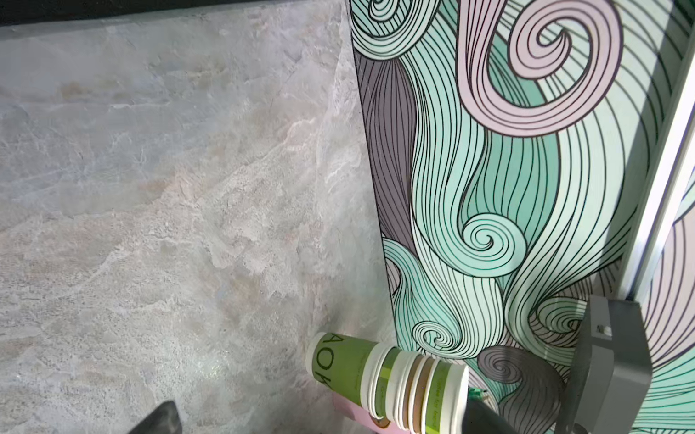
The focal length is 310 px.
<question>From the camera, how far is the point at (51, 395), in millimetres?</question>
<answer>182 mm</answer>
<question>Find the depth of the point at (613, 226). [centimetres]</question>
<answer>49.2 cm</answer>
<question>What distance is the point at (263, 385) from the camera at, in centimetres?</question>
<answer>35.9 cm</answer>
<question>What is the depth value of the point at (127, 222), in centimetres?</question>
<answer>22.0 cm</answer>
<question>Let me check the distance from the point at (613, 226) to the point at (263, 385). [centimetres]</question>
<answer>54.1 cm</answer>
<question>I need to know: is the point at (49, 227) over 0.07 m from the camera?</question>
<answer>yep</answer>
